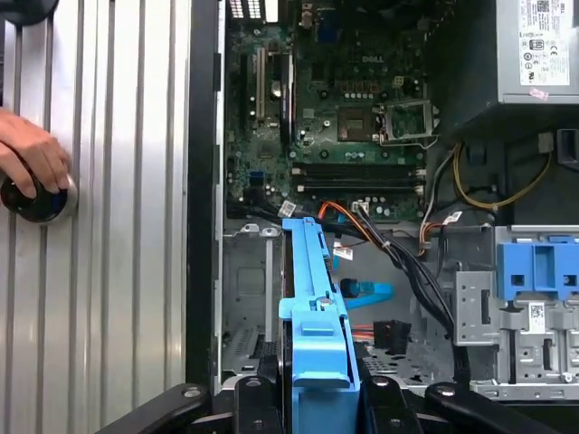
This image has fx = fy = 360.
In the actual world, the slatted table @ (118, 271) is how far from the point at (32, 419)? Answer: It's about 21.0 cm.
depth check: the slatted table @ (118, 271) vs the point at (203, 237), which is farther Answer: I'd go with the slatted table @ (118, 271).
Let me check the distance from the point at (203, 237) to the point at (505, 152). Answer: I'd say 38.9 cm.
